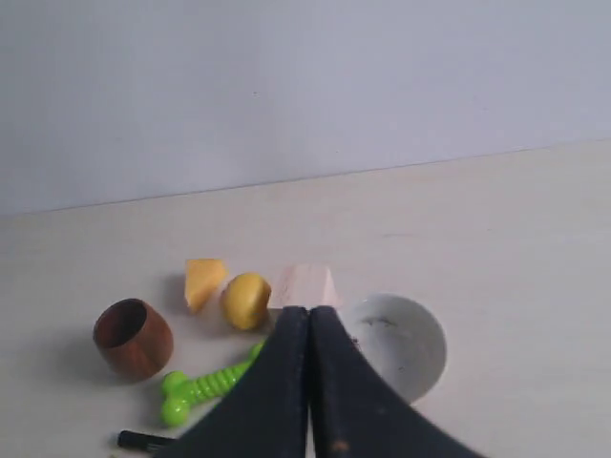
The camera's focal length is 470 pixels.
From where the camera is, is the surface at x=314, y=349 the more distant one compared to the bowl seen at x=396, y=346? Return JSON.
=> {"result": false}
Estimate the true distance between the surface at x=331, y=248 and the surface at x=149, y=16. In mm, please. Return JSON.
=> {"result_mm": 370}
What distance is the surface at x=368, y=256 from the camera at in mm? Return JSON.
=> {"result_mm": 614}
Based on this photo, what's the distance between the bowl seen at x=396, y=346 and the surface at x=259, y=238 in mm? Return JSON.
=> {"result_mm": 267}
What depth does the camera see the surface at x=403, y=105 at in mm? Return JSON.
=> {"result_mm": 638}
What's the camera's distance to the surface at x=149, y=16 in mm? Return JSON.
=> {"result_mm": 576}
